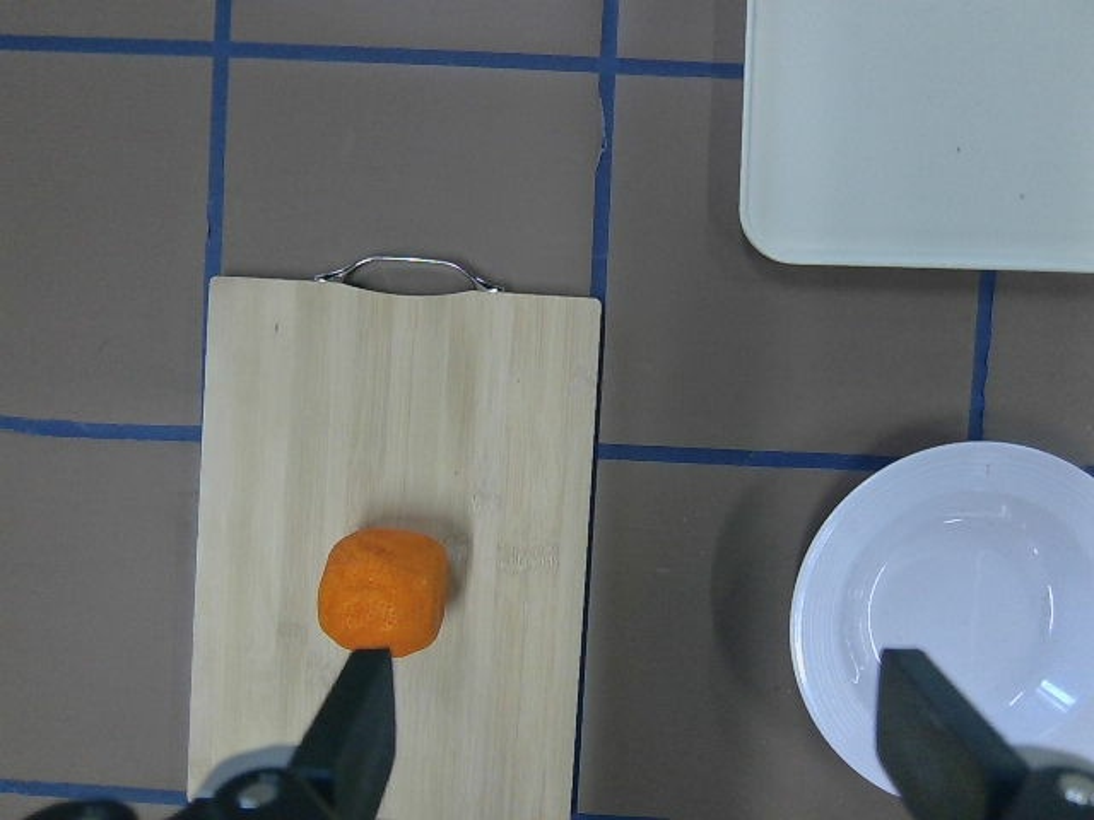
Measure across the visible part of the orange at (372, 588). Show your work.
Physical size: about 7.1 cm
Edges: (321, 581), (447, 600)
Apparent size = sqrt((447 - 321)^2 + (600 - 581)^2) = 127 px
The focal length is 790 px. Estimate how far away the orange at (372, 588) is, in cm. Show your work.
Depth = focal length * physical size / apparent size = 790 * 7.1 / 127 = 44.2 cm
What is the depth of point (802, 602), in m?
0.47
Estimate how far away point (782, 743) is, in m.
0.51
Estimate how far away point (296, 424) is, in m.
0.49
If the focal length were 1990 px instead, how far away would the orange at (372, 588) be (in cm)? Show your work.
Depth = focal length * physical size / apparent size = 1990 * 7.1 / 127 = 111.3 cm
